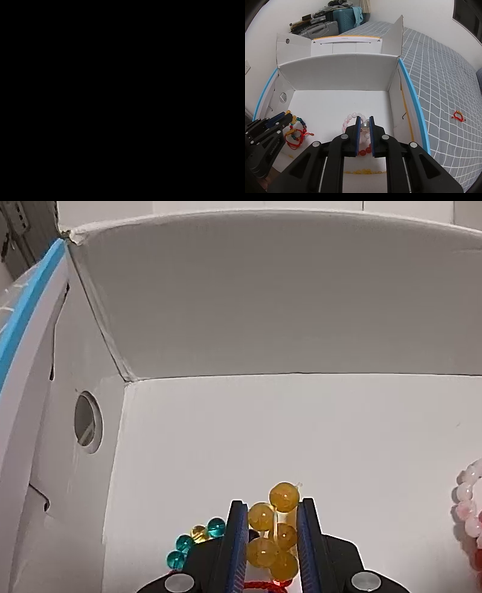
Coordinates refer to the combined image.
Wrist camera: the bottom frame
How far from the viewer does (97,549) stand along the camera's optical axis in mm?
176

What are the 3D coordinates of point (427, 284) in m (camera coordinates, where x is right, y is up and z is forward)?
(0.102, 0.065, 0.182)

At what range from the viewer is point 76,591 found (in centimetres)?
14.5

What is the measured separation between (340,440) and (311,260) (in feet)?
0.349

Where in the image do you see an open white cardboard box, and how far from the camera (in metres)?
(304, 301), 0.197 metres

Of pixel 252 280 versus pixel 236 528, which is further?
pixel 252 280

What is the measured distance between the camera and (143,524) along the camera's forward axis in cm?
19.2

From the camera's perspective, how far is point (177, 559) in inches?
6.84

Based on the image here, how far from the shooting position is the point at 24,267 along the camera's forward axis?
0.573m

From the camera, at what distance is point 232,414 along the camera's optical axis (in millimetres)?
230

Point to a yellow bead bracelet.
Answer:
[277,542]

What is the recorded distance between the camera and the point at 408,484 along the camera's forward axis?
19.7 cm

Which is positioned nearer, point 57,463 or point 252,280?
point 57,463

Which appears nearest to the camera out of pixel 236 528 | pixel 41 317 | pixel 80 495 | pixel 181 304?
pixel 236 528

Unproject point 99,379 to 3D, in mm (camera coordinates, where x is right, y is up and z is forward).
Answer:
(-83, 12, 207)

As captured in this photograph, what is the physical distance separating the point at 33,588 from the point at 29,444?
0.183 feet

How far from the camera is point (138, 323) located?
206 mm

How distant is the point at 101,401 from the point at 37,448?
76 millimetres
